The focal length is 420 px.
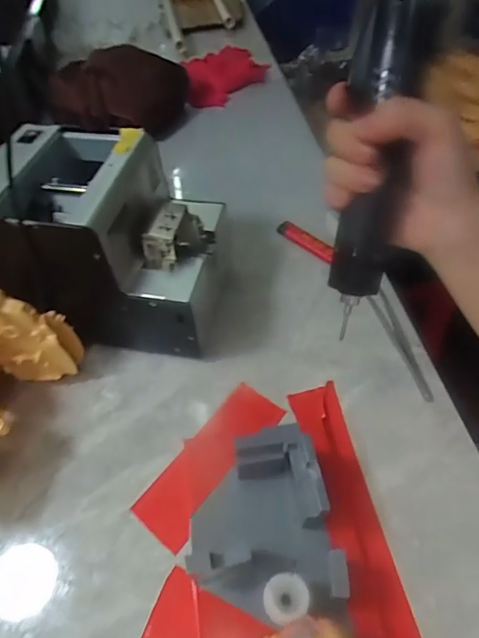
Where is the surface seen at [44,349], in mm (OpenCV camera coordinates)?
(-156, 25, 338)

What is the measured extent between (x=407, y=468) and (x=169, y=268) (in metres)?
0.240

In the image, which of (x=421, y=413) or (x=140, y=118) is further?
(x=140, y=118)

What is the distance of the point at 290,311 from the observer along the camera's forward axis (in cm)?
41.4

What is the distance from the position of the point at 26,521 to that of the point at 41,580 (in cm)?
4.3

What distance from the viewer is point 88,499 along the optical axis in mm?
313

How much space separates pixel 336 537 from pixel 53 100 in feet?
2.092

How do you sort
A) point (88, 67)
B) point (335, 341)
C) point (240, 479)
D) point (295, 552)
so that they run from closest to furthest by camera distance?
point (295, 552), point (240, 479), point (335, 341), point (88, 67)

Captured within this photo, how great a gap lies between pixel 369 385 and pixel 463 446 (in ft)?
0.268

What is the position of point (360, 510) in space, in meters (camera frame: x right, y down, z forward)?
(0.084, 0.133, 0.292)

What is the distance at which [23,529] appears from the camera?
11.90 inches

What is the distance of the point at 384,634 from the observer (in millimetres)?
250

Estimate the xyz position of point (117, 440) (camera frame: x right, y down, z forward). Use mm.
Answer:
(-99, 98, 341)

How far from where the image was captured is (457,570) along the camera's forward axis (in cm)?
27.2

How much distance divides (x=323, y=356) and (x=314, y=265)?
114 mm

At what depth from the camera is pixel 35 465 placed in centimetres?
32.9

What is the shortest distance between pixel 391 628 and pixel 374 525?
56 millimetres

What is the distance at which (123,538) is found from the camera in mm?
294

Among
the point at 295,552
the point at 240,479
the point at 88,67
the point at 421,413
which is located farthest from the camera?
the point at 88,67

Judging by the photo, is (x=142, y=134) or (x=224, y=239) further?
(x=224, y=239)

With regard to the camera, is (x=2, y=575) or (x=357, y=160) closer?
(x=357, y=160)

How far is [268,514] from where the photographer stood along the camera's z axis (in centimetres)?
29.2

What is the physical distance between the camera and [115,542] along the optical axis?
293 mm
